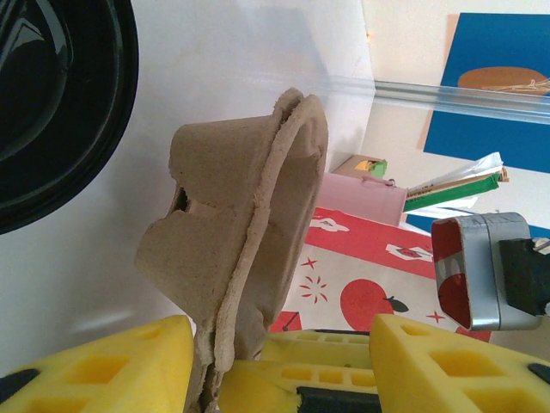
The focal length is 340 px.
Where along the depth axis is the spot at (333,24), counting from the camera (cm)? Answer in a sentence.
The depth of the spot at (333,24) is 37.0 centimeters.
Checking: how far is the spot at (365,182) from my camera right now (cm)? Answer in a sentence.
The camera is separated from the spot at (365,182) by 36.5 centimeters.
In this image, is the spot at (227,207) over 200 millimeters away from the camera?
No
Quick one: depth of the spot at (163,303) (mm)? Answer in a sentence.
From the viewpoint of this photo, the spot at (163,303) is 197 millimeters away.
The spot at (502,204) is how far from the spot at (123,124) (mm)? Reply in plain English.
Straight-line distance, the spot at (123,124) to the spot at (502,204): 800 millimeters.
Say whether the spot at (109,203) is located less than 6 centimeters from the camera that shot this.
No
